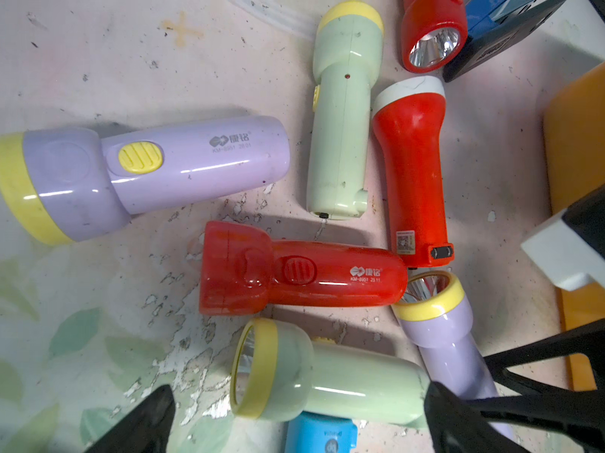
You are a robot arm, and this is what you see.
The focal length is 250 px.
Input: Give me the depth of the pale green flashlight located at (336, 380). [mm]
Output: About 130 millimetres from the camera.
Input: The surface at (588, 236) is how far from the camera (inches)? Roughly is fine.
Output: It's about 4 inches away.
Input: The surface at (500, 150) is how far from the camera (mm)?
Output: Roughly 258 millimetres.
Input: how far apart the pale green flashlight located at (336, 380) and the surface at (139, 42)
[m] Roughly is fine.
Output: Estimated: 0.22 metres.
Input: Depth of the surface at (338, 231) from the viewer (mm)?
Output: About 184 millimetres.
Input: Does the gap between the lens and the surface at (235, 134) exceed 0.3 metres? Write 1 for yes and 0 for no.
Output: 0
